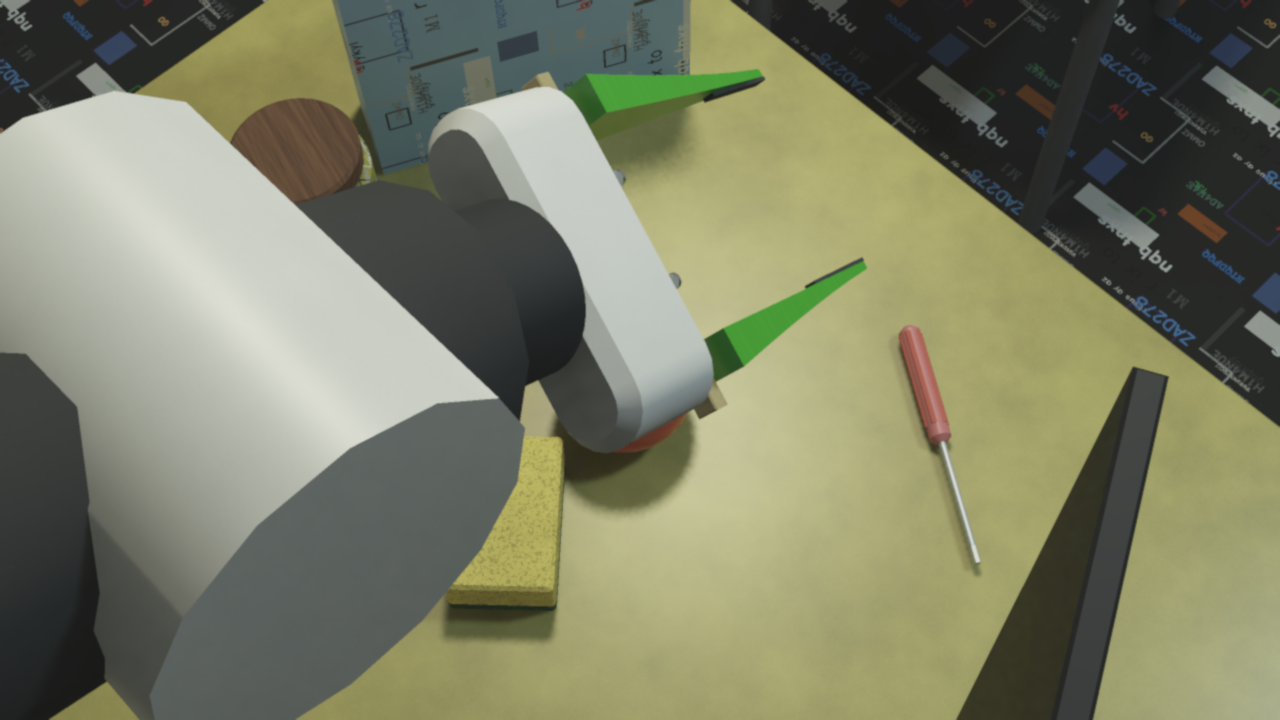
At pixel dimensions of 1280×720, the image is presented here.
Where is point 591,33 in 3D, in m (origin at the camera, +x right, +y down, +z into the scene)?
(-0.028, -0.187, 0.973)

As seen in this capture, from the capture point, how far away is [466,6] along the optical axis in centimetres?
91.8

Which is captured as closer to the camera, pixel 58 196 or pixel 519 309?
pixel 58 196

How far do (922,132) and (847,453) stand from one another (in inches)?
48.09

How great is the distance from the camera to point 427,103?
0.977 meters

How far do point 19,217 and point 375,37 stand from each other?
1.900 feet

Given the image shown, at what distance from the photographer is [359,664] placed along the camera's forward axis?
0.404m

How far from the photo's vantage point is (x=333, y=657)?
15.32 inches

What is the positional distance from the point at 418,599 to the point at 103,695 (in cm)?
53.0

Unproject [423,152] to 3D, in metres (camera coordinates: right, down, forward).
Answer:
(-0.129, -0.124, 1.015)

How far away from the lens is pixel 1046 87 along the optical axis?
83.03 inches

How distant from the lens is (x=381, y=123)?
978mm

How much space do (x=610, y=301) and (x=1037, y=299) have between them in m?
0.558

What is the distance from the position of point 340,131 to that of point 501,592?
9.73 inches

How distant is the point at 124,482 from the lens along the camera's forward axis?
33.1 cm

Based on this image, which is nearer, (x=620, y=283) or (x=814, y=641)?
(x=620, y=283)

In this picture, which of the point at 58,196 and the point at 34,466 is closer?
the point at 34,466

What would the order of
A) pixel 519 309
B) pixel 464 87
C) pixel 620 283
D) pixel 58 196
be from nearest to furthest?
pixel 58 196 → pixel 519 309 → pixel 620 283 → pixel 464 87

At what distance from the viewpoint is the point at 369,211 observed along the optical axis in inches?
15.89

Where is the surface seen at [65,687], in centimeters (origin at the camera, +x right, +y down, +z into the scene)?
(-11.6, 6.6, 34.4)

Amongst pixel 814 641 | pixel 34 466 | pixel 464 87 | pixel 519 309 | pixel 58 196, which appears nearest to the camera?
pixel 34 466

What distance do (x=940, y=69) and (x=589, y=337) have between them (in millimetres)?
1747

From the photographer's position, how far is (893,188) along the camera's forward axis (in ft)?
3.310
